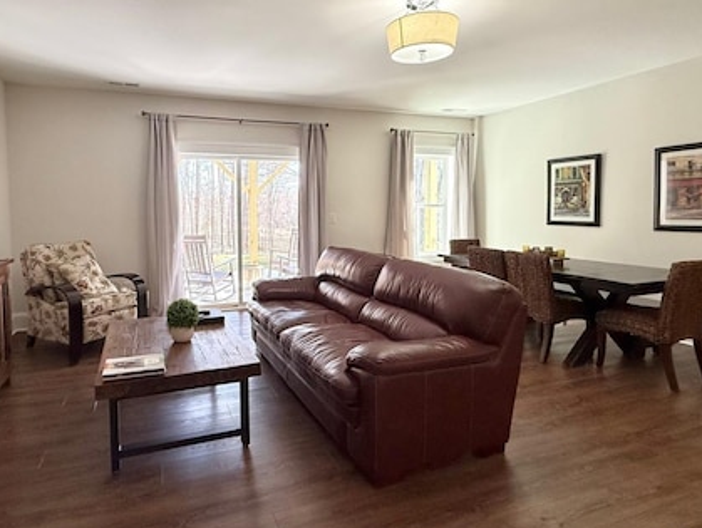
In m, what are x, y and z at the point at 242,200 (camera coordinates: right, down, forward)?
(-1.39, -0.81, 5.31)

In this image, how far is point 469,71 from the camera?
4.28m

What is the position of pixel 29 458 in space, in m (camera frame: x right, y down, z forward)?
(-1.66, 0.99, 2.17)

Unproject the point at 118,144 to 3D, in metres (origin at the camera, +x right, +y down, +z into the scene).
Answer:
(-2.61, -1.33, 4.52)

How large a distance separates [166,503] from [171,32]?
9.82 feet

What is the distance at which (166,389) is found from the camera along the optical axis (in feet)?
6.83

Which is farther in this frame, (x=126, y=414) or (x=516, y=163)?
(x=516, y=163)

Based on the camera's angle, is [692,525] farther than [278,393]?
No

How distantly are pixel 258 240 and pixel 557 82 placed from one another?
383 cm

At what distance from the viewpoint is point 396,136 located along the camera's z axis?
19.7ft

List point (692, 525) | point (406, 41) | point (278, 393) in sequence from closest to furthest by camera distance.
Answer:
1. point (692, 525)
2. point (406, 41)
3. point (278, 393)

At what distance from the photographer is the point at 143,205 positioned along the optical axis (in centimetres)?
471

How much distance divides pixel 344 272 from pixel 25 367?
269 centimetres

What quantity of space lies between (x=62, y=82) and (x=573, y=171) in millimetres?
5686

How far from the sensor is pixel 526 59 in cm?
402

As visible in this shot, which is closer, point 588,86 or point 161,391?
point 161,391

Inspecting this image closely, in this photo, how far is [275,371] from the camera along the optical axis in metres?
3.33

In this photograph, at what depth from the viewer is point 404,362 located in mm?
2076

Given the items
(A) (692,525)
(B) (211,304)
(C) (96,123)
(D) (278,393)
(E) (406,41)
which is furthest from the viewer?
(B) (211,304)

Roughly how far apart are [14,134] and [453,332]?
4634 mm

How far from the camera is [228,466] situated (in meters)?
2.22

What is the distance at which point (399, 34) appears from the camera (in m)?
2.53

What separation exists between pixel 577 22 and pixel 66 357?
476 cm
